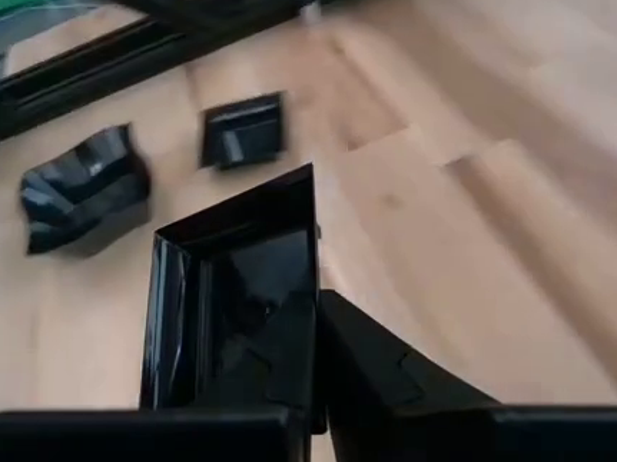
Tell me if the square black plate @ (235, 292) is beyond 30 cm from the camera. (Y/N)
N
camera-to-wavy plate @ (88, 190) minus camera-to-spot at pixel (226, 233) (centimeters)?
15.9 cm
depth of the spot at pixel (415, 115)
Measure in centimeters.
31.3 cm
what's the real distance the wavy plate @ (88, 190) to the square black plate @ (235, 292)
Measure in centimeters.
20.8 cm
